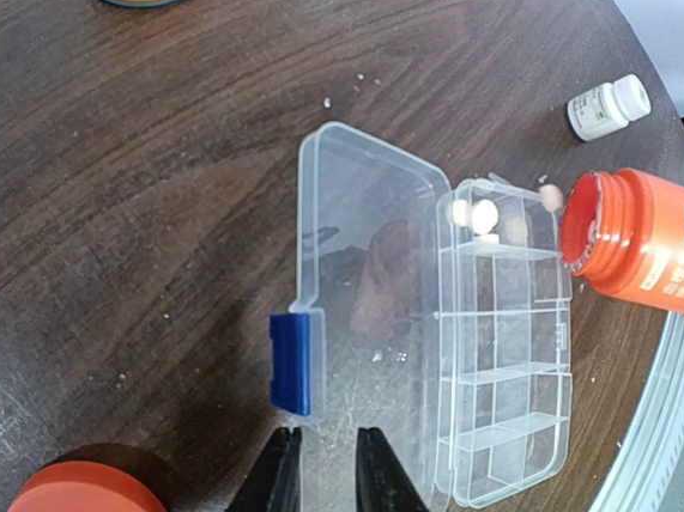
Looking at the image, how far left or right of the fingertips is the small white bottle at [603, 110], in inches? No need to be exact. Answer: I'd say 6 inches to the right.
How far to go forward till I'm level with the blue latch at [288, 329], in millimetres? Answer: 13 millimetres more.
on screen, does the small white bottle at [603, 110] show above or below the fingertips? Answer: The small white bottle at [603, 110] appears above the fingertips in the camera image.
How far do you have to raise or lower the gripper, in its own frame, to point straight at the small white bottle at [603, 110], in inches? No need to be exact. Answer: Move the gripper 3 inches up.
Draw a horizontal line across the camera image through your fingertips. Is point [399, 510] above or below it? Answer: Point [399, 510] appears below the fingertips in the camera image.
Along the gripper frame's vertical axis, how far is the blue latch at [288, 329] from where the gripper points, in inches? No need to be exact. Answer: It's 1 inch up in the gripper's frame.
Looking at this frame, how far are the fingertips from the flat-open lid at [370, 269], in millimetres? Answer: I estimate 63 millimetres.
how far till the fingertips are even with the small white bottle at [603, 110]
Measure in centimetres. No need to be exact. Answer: Something like 14 centimetres.
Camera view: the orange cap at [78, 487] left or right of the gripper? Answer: That's left.
